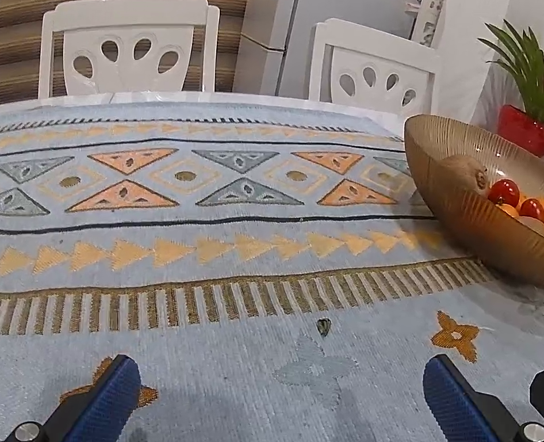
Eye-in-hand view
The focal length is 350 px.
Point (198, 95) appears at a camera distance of 55 cm.
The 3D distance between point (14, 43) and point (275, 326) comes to 195 cm.
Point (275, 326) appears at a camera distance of 18 cm.
